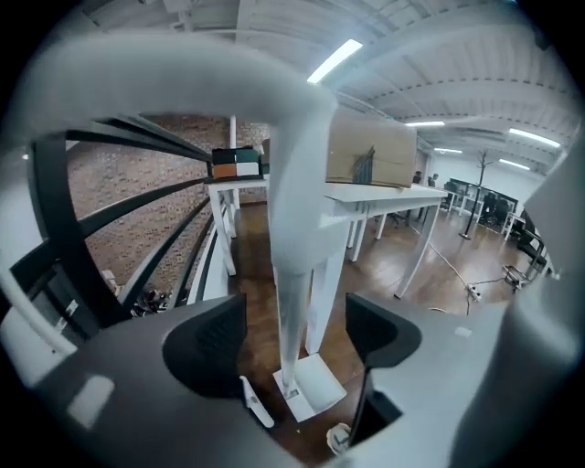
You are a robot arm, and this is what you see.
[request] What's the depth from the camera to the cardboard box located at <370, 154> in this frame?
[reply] 8 inches
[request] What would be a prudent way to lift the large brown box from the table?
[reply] It should be supported securely from both sides or from beneath and kept level while it is lifted.
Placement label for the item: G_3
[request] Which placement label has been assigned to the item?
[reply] The label is G_3.
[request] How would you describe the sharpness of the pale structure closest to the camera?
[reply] The pale structure closest to the camera appears soft and blurred.
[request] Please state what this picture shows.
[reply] The picture shows a wide-angle view from a gripper with dark fingers in an indoor workspace, with white tables, a large brown box, a brick wall, black railings and a brown floor.
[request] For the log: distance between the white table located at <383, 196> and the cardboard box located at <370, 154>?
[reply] 3 inches
